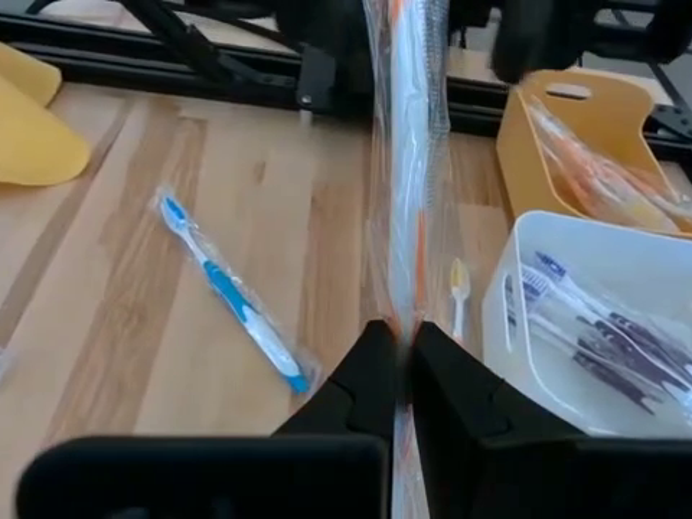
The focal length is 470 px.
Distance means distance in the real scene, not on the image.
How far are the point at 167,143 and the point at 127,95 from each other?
0.081m

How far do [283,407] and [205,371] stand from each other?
0.180ft

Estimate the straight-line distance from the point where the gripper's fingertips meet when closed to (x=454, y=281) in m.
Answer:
0.268

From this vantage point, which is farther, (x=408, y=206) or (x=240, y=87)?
(x=240, y=87)

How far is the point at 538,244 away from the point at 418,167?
250mm

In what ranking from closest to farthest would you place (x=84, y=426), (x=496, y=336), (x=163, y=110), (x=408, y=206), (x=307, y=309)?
(x=408, y=206), (x=84, y=426), (x=496, y=336), (x=307, y=309), (x=163, y=110)

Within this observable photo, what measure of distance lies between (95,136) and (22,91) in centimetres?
6.3

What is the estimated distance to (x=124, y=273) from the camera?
33.6 cm

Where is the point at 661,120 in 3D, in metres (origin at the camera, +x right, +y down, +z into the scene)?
(0.356, -0.157, 0.518)

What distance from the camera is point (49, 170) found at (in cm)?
37.3

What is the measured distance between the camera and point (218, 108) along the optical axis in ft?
1.518

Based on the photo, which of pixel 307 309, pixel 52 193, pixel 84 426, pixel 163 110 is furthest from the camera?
pixel 163 110

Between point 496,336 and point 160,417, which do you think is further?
point 496,336

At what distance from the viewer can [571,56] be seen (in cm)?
15.6

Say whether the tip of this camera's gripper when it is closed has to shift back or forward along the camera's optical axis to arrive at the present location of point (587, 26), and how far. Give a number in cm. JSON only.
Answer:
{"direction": "forward", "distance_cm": 4.3}

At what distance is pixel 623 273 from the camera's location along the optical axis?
0.328m

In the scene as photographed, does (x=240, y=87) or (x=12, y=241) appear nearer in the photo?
(x=12, y=241)

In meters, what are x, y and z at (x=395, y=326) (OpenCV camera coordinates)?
(0.010, 0.014, 0.096)

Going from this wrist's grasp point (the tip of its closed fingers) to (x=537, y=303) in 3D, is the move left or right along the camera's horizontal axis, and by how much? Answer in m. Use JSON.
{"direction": "right", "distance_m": 0.117}

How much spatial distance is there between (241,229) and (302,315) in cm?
9.1

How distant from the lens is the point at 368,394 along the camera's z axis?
0.229 feet

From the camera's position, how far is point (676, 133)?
509mm

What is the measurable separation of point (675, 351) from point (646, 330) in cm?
1.9

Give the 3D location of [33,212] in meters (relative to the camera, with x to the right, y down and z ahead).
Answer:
(-0.235, -0.035, 0.357)

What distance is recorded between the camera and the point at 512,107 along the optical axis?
42.0cm

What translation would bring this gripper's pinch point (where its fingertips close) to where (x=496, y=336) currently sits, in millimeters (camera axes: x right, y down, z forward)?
(88, 32, 202)

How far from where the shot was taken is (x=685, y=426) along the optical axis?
266 mm
